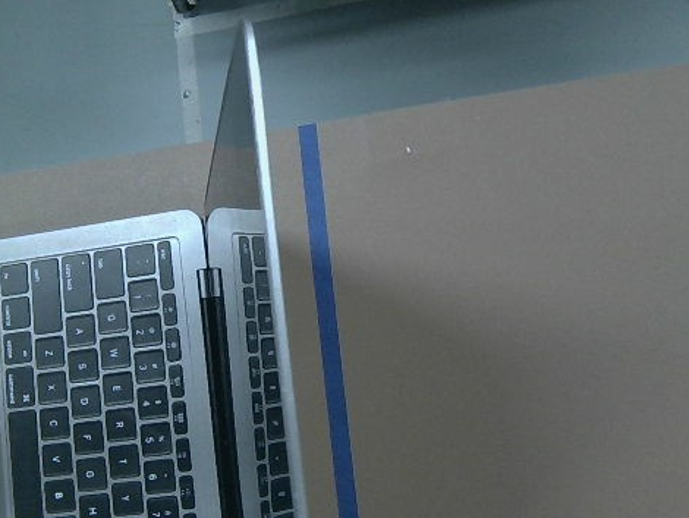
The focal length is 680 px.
lens-to-pixel column 463, row 150 distance (inches) = 14
pixel column 216, row 417 camera depth (inches) = 13
direct distance pixel column 447, row 502–pixel column 524, row 329 (inches) = 4
depth at pixel column 47, row 414 (inches) = 14
range to pixel column 642, row 143 (inches) = 13
pixel column 447, row 502 distance from viewpoint (inches) = 13
